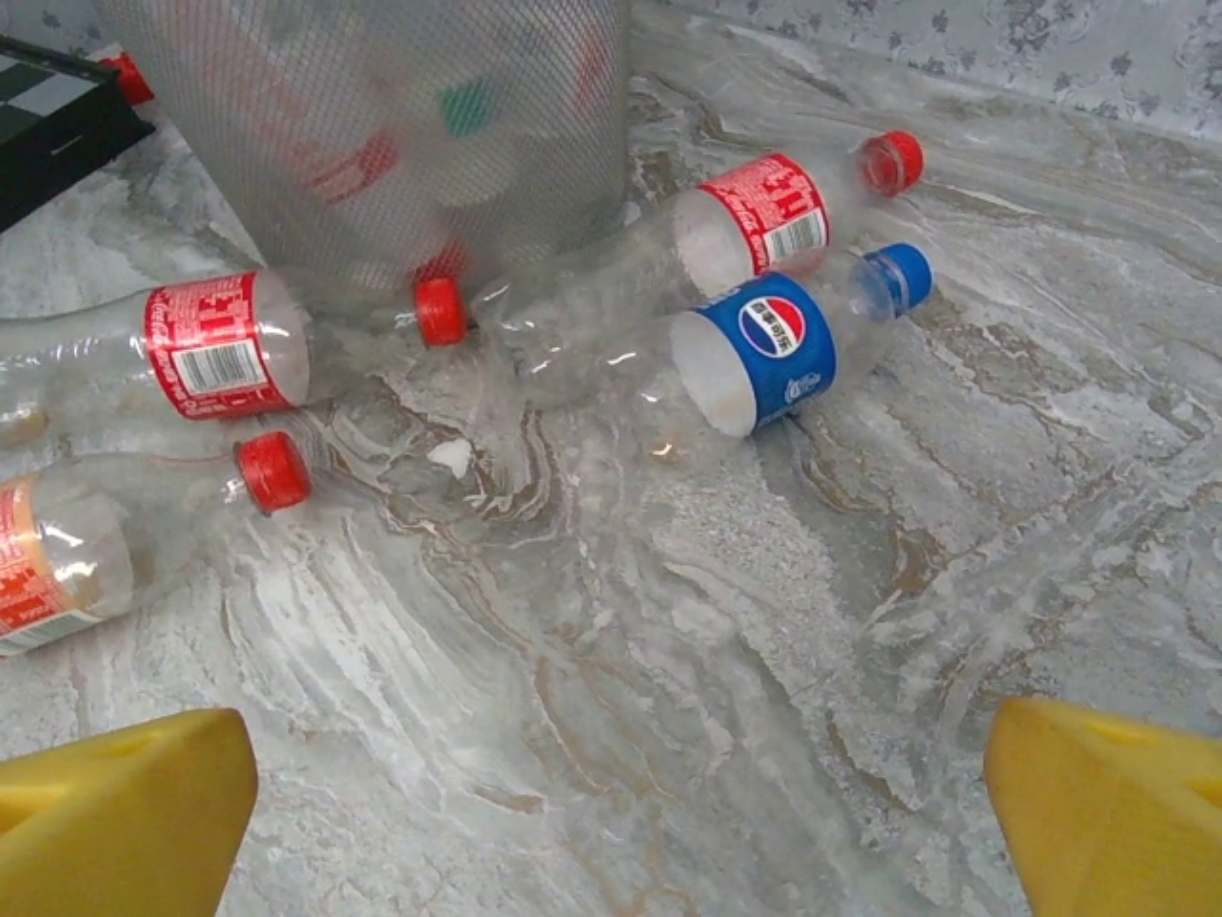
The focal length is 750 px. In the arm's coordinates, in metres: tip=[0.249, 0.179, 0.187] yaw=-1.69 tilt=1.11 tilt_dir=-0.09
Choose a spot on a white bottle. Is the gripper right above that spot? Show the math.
White bottle: pixel (100, 530)
Where the gripper would land: (656, 916)
Gap right in the image: about -0.193 m
Gap up in the image: about 0.116 m
Image right, in the arm's axes = (cos(yaw), sin(yaw)) = (cos(-1.69), sin(-1.69)) = (-0.119, -0.993)
Image up, in the arm's axes = (-sin(yaw), cos(yaw)) = (0.993, -0.119)
Move = gap right * image right + gap up * image up = -0.193 * (-0.119, -0.993) + 0.116 * (0.993, -0.119) = (0.138, 0.178) m
Target = tip + move = (0.249, 0.179) + (0.138, 0.178) = (0.387, 0.357) m
Length of the move = sqrt(0.138^2 + 0.178^2) = 0.225 m
Lined up (within 0.02 m)? 0.225 >= 0.02, so no
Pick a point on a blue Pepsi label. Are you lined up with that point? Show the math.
Blue Pepsi label: pixel (774, 323)
Where the gripper would land: (656, 916)
Gap right in the image: about 0.057 m
Gap up in the image: about 0.190 m
Image right, in the arm's axes = (cos(yaw), sin(yaw)) = (cos(-1.69), sin(-1.69)) = (-0.119, -0.993)
Image up, in the arm's axes = (-sin(yaw), cos(yaw)) = (0.993, -0.119)
Move = gap right * image right + gap up * image up = 0.057 * (-0.119, -0.993) + 0.190 * (0.993, -0.119) = (0.182, -0.079) m
Target = tip + move = (0.249, 0.179) + (0.182, -0.079) = (0.431, 0.100) m
Length of the move = sqrt(0.182^2 + (-0.079)^2) = 0.198 m
Lined up (within 0.02 m)? 0.198 >= 0.02, so no
